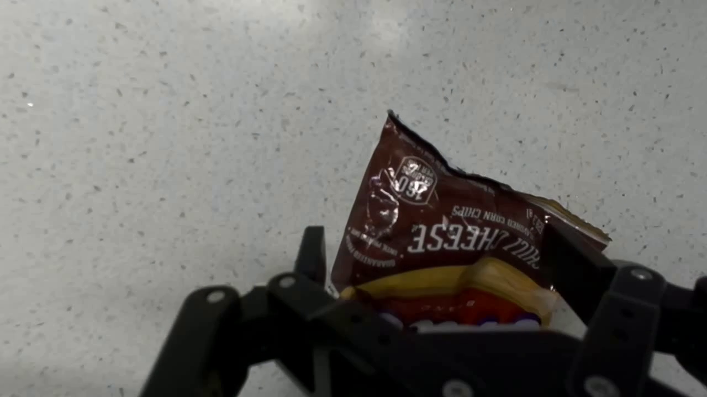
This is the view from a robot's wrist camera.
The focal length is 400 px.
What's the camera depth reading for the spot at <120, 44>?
17.9 cm
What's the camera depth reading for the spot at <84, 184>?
18.5 cm
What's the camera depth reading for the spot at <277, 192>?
19.5 cm
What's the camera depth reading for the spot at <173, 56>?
18.2 cm
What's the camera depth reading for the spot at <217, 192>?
19.2 cm
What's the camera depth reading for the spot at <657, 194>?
21.8 cm
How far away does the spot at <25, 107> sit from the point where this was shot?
17.8 cm
